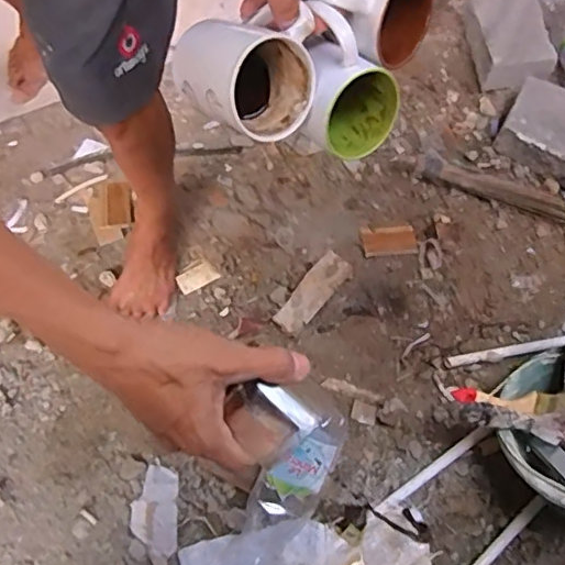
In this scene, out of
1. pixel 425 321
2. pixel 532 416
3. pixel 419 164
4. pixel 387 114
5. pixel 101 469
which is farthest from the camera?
pixel 419 164

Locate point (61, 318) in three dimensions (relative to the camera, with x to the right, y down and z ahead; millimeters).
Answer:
(-128, 21, 371)

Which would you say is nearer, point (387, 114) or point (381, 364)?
point (387, 114)

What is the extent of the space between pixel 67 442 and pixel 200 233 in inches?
16.34

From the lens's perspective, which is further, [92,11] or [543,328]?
[543,328]

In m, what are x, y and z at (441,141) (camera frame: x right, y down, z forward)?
(0.321, -0.285, 1.243)

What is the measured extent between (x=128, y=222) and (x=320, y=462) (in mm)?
585

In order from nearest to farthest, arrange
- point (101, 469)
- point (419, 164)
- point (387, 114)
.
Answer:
point (387, 114)
point (101, 469)
point (419, 164)

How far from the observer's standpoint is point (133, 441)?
987 mm

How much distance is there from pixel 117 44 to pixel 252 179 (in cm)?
57.5

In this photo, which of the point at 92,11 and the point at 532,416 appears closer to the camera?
the point at 92,11

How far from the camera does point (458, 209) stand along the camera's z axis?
117.2cm

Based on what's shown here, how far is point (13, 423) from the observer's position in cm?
103.7

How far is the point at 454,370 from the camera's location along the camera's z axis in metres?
1.039

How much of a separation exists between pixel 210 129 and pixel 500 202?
1.924 feet

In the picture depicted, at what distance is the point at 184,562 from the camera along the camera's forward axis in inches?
36.73

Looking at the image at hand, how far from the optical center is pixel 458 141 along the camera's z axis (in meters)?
1.243

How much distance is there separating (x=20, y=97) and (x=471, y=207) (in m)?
0.919

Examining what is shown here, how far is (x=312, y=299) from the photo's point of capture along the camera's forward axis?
1.075 meters

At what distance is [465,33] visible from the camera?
135.3cm

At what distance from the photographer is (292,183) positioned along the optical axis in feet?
3.969

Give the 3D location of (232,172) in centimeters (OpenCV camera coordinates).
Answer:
(-9.6, -21.5, 121.7)

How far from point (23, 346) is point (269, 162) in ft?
1.831
